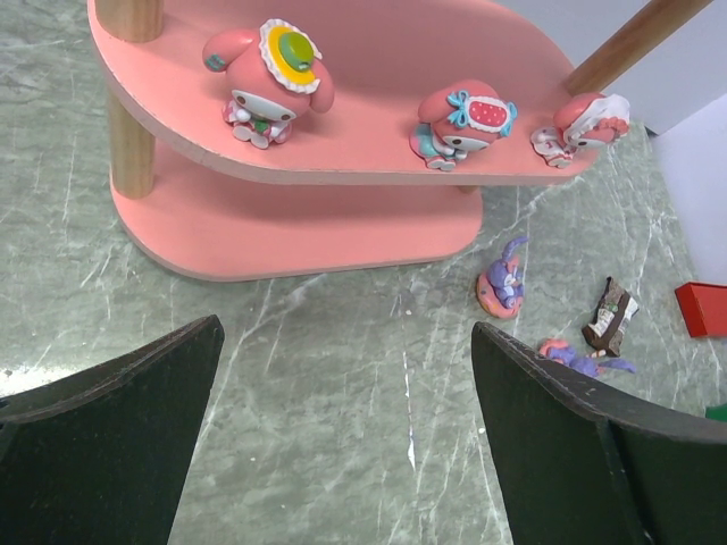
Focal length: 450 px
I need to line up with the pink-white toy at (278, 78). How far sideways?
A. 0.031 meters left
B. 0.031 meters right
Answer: A
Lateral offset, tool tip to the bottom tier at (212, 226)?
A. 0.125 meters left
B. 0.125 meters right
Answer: A
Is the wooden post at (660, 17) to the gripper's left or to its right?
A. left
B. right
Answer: B
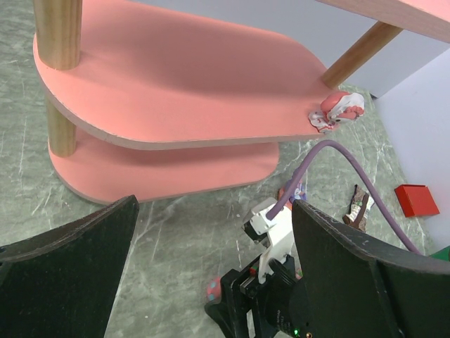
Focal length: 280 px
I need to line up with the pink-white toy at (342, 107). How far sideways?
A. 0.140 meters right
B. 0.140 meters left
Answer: A
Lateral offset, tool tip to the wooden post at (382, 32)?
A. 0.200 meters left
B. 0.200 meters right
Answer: B
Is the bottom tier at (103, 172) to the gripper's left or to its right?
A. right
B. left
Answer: B
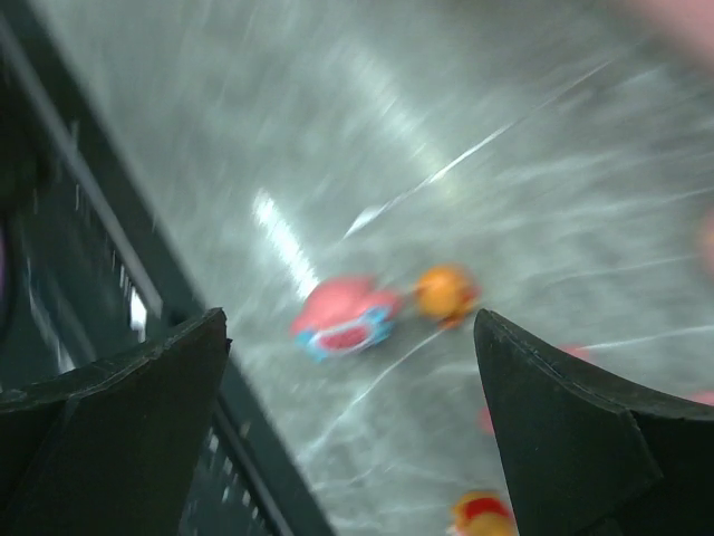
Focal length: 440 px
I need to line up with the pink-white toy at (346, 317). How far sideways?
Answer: 0.004 meters left
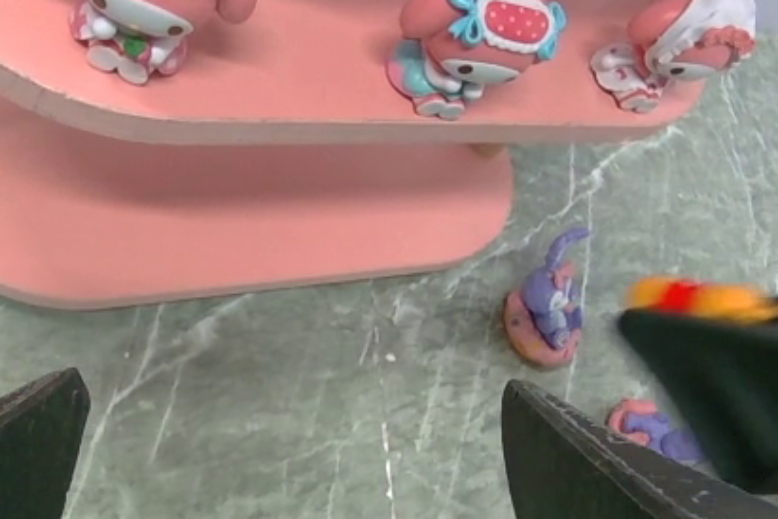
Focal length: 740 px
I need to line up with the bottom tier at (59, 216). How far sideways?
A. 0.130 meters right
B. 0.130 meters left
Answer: B
